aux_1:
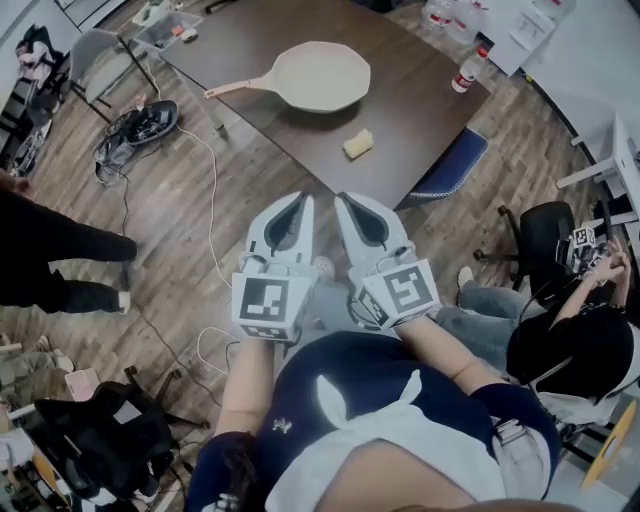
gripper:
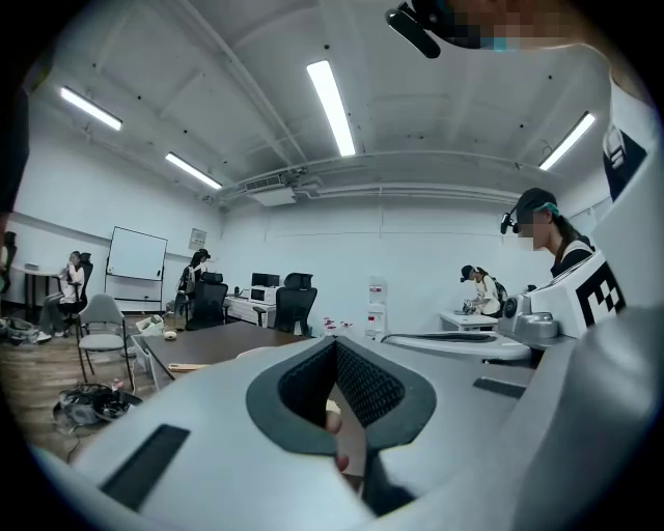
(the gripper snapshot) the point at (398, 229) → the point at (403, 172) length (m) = 1.22
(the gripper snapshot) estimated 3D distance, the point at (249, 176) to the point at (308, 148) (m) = 1.71
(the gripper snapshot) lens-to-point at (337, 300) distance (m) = 2.96
